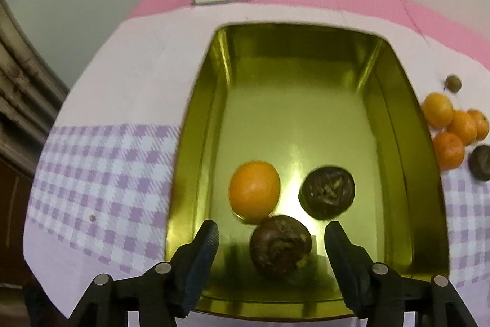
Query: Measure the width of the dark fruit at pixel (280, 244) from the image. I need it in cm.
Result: 4.0 centimetres.
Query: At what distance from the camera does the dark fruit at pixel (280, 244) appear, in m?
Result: 0.130 metres.
